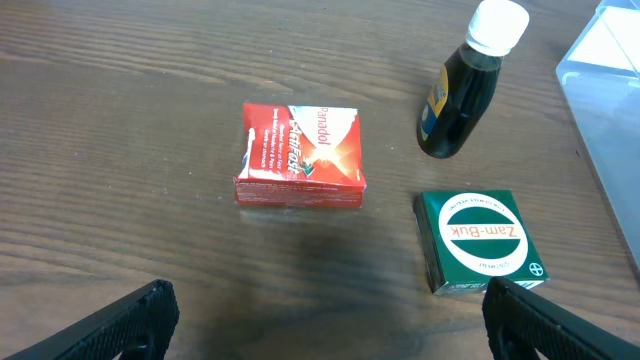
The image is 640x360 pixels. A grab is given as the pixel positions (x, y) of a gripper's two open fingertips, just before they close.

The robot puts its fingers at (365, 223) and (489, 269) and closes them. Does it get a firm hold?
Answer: No

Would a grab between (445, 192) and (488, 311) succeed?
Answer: Yes

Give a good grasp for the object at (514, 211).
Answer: [[411, 192], [445, 312]]

